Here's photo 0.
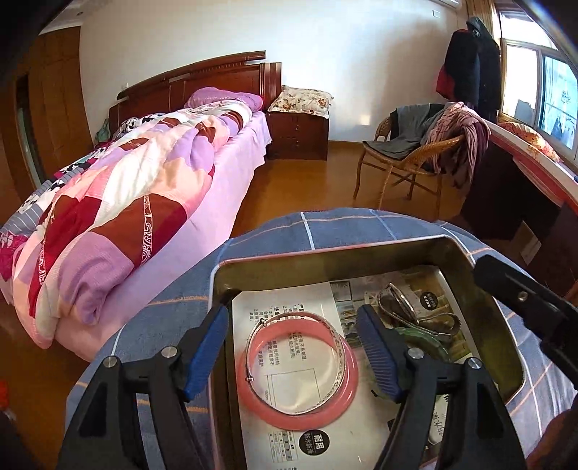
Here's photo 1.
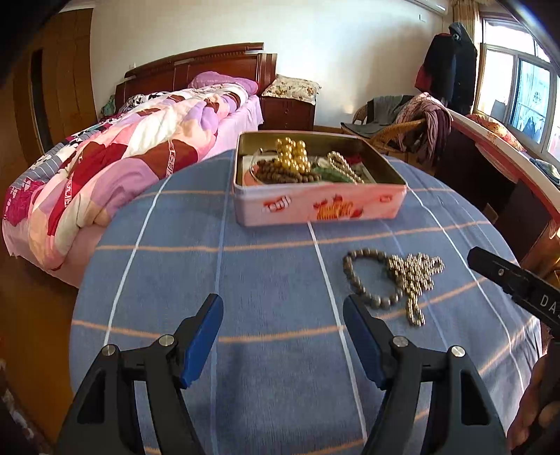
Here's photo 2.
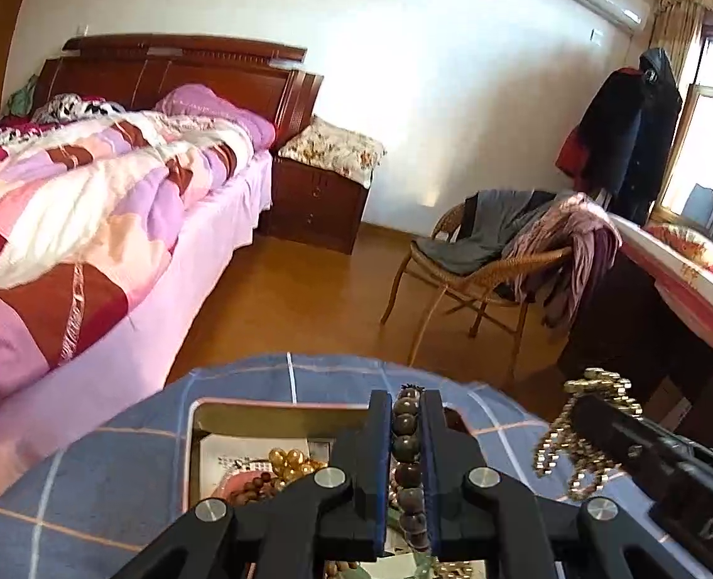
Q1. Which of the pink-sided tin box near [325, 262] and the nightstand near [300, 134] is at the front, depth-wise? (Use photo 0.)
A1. the pink-sided tin box

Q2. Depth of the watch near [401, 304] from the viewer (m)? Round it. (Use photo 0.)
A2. 0.15 metres

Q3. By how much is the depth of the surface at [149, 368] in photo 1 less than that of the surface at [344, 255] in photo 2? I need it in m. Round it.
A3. 2.10 metres

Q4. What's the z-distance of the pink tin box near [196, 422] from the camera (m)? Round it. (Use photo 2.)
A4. 0.23 metres

